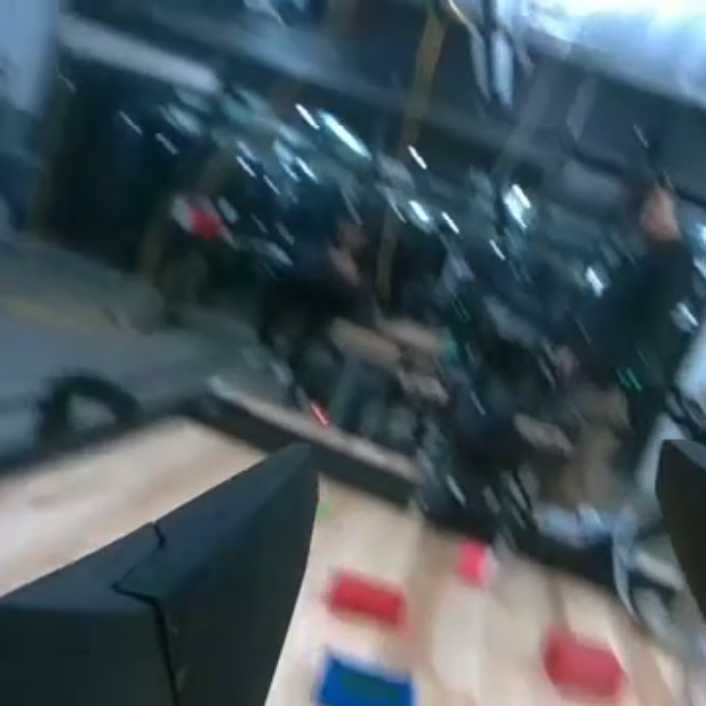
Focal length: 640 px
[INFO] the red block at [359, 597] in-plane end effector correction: left 2.9 inches, down 11.6 inches
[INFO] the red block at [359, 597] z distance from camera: 19.8 inches
